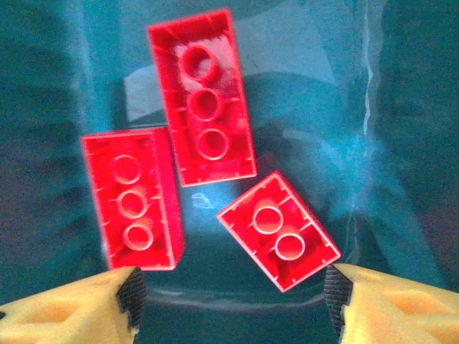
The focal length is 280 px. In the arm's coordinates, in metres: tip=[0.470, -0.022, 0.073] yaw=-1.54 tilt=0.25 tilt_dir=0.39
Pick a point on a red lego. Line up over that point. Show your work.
Red lego: at (268, 220)
Where the gripper would land: (240, 239)
Offset right in the picture ≈ 0.013 m
Offset up in the picture ≈ 0.007 m
Picture right, in the arm's axes = (cos(yaw), sin(yaw)) = (cos(-1.54), sin(-1.54)) = (0.031, -1.000)
Picture up, in the arm's axes = (-sin(yaw), cos(yaw)) = (1.000, 0.031)
Move = offset right × picture right + offset up × picture up = 0.013 × (0.031, -1.000) + 0.007 × (1.000, 0.031) = (0.007, -0.013) m
New position = tip + move = (0.470, -0.022) + (0.007, -0.013) = (0.477, -0.035) m
Distance to move = √(0.007² + (-0.013)²) = 0.015 m
Lined up before moving (within 0.02 m)? 0.015 < 0.02, so yes
